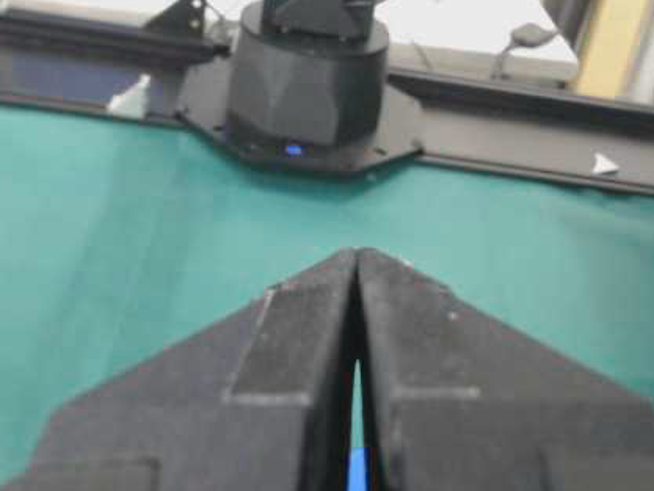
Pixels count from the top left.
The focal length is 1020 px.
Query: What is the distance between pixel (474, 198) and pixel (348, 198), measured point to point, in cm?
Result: Roughly 9.4 cm.
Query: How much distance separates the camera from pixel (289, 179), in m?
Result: It's about 0.711 m away.
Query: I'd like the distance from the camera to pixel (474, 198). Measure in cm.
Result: I'd say 72.6 cm.
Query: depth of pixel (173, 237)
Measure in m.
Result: It's roughly 0.626 m from the lens.
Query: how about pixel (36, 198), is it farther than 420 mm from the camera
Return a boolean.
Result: True
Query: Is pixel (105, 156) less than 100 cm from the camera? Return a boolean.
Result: True
